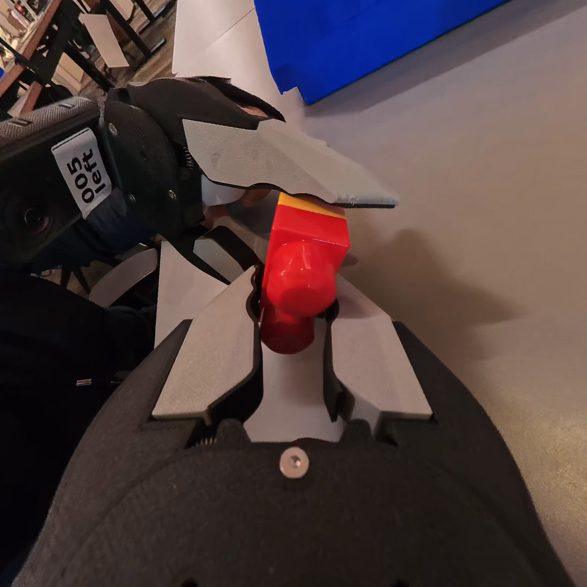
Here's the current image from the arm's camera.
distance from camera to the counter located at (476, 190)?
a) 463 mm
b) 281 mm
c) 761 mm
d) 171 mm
d
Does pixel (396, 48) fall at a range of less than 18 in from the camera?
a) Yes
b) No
a
